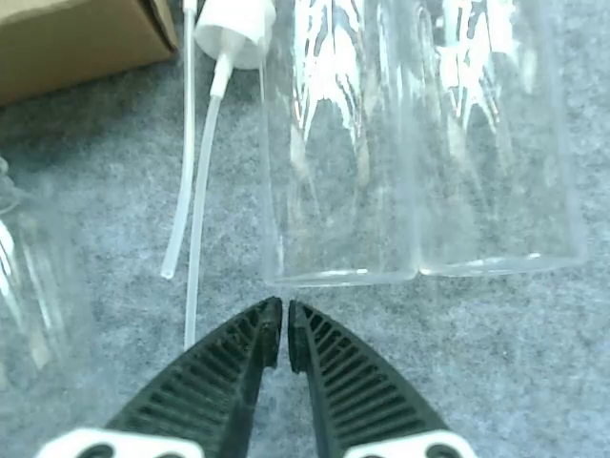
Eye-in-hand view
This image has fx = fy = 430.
The spot at pixel column 199, row 307 and the spot at pixel column 364, row 361: which of them is farther from the lens? The spot at pixel column 199, row 307 is more distant.
Which object, the spot at pixel column 395, row 55 or the box seen at column 76, row 37, has more distance to the camera? The spot at pixel column 395, row 55 is further.
How far is it from the spot at pixel column 423, row 268 over to the spot at pixel column 364, row 361, in cm? My estimate is 5 cm.
